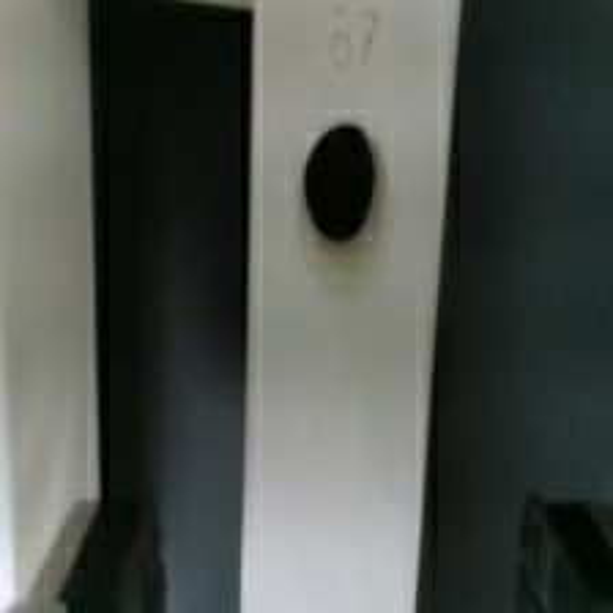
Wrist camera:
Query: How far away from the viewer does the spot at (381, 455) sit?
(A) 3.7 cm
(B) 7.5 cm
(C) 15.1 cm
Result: (B)
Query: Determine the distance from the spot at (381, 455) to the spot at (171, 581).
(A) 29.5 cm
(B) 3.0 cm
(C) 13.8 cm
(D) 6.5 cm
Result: (D)
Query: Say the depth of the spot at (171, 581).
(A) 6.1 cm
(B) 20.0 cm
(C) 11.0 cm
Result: (C)
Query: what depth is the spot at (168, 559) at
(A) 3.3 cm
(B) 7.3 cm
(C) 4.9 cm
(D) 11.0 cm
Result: (D)
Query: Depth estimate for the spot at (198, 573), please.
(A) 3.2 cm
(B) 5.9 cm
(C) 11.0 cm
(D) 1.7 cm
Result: (C)
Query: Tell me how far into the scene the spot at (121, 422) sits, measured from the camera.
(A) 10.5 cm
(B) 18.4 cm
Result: (A)
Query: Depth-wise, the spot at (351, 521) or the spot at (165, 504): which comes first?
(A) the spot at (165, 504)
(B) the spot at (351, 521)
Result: (B)
